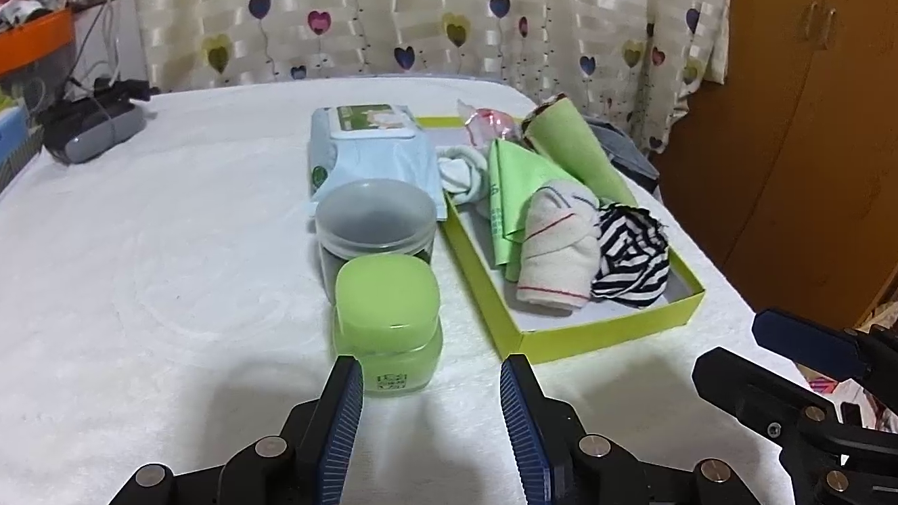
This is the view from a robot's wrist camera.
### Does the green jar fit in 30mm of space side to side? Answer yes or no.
No.

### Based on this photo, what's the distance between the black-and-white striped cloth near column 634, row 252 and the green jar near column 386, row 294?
Looks like 185mm.

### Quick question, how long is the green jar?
I'd put the green jar at 69mm.

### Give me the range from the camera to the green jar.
I'd say 184mm.

